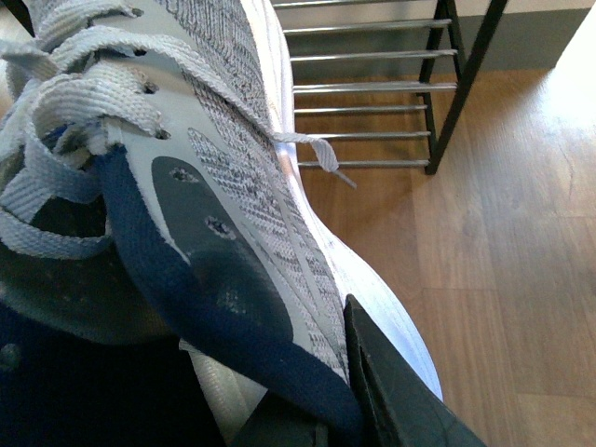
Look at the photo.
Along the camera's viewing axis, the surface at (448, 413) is 6cm out.
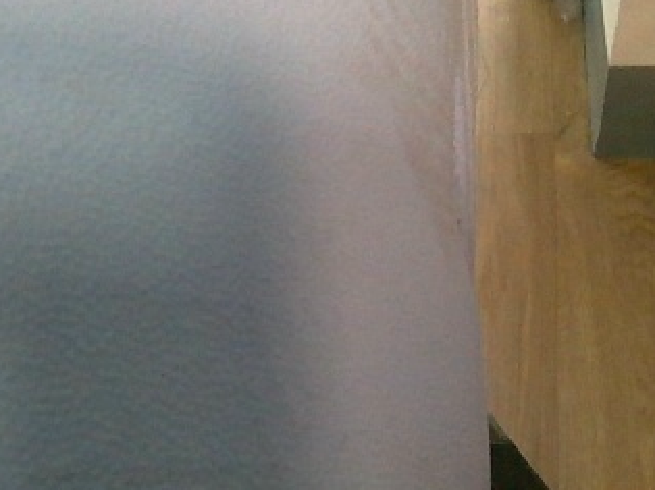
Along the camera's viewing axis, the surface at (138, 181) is 6cm out.
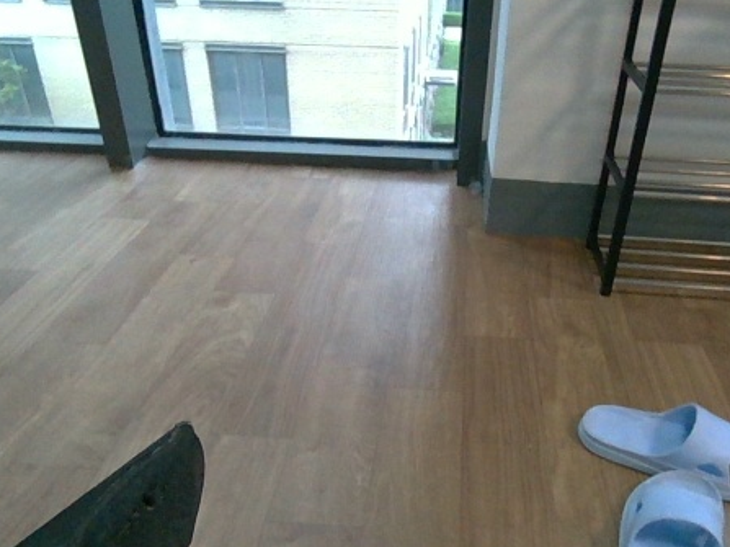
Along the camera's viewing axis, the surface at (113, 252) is 124cm out.
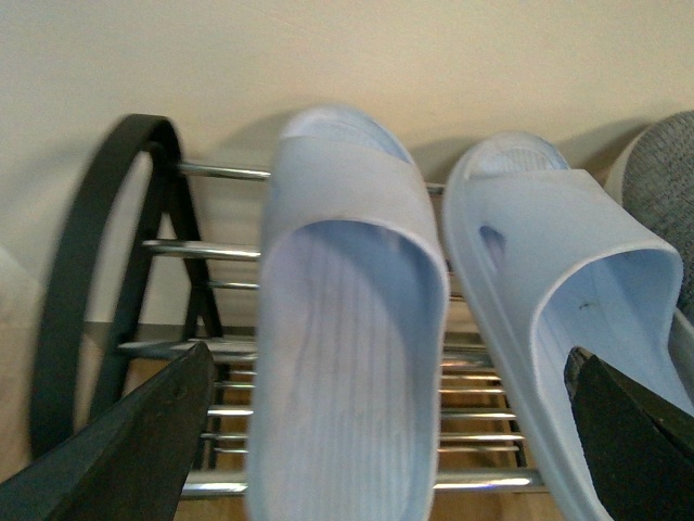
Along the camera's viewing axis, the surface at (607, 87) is 27cm out.
